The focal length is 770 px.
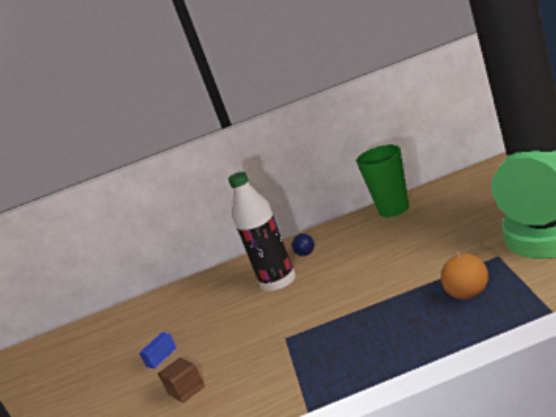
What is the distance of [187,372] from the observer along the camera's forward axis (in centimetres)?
106.0

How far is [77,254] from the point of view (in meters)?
1.46

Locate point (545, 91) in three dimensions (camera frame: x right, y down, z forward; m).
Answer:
(0.352, -0.153, 1.010)

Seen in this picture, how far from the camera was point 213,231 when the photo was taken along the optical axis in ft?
4.90

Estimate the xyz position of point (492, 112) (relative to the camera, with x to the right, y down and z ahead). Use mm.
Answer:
(421, -188, 1509)

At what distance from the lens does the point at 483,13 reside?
3.229 feet

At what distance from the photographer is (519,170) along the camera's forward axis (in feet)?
3.42

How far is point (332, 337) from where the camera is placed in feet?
3.55

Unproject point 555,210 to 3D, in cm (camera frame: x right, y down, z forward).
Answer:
(38.1, 0.3, 104.3)

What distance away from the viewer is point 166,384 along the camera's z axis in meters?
1.07

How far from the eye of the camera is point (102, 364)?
48.64 inches

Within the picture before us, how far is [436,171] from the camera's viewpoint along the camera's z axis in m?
1.53
